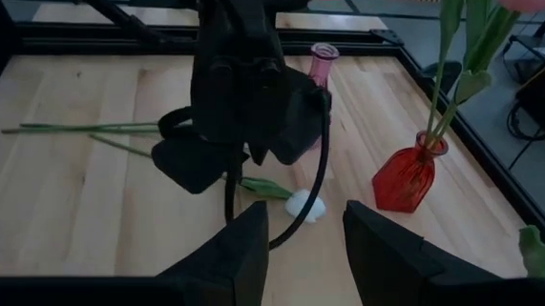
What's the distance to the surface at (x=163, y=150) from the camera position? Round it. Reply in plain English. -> The camera sees the surface at (x=163, y=150) at a depth of 26 cm.
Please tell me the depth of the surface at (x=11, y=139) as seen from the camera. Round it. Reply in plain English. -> The surface at (x=11, y=139) appears at a camera distance of 40 cm.
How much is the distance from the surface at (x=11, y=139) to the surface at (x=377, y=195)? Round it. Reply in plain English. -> The real-world distance between the surface at (x=11, y=139) and the surface at (x=377, y=195) is approximately 48 cm.
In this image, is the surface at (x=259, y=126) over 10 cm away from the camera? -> yes
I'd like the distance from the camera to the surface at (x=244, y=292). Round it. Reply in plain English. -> Seen from the camera, the surface at (x=244, y=292) lies at a depth of 6 cm.
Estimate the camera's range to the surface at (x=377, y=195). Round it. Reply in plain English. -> The depth of the surface at (x=377, y=195) is 41 cm.
